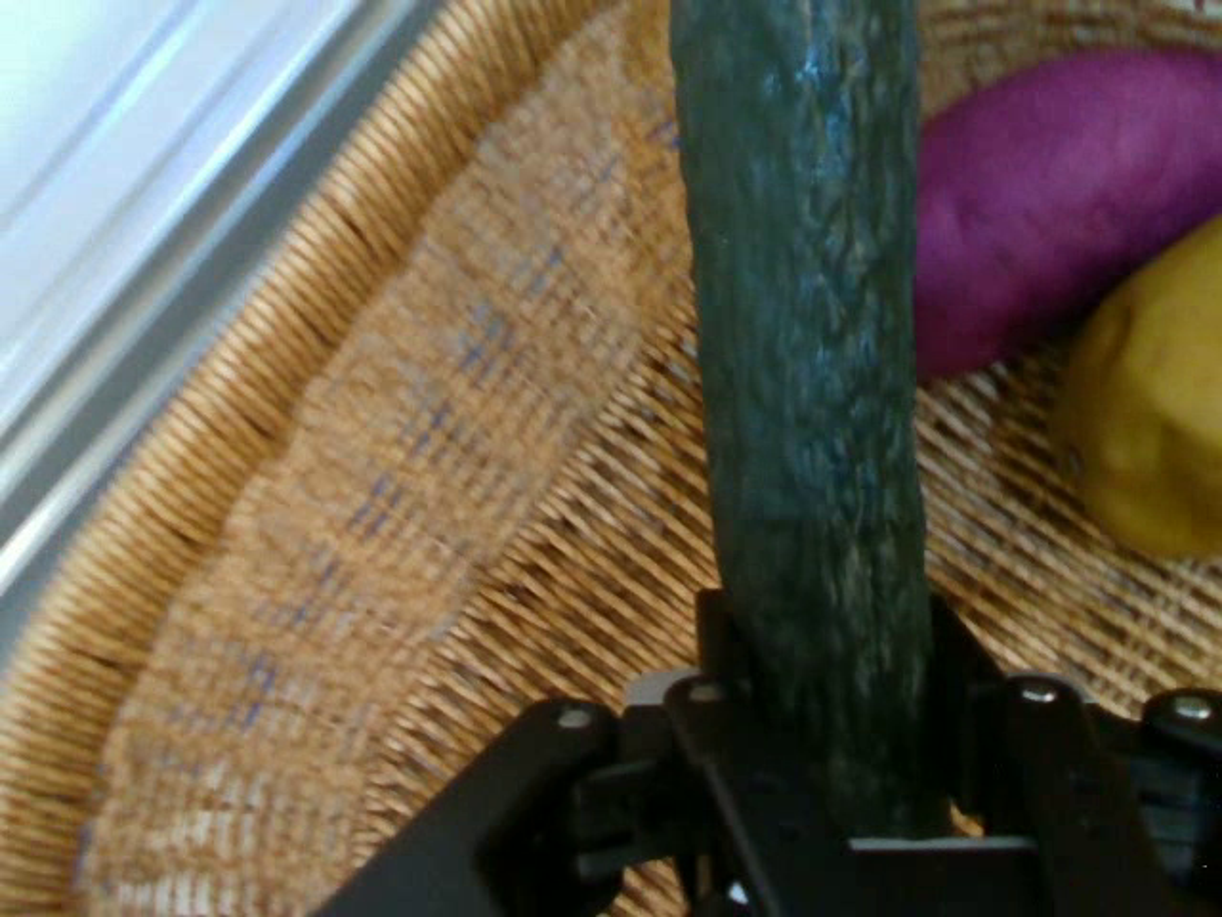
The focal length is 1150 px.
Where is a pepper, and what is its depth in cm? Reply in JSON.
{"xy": [1138, 405], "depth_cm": 20.1}
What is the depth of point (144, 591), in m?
0.220
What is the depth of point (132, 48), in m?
0.347
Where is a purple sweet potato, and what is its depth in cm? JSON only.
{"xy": [1072, 170], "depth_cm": 21.4}
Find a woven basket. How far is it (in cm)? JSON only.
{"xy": [409, 516], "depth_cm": 25.5}
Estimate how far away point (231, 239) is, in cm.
34.9
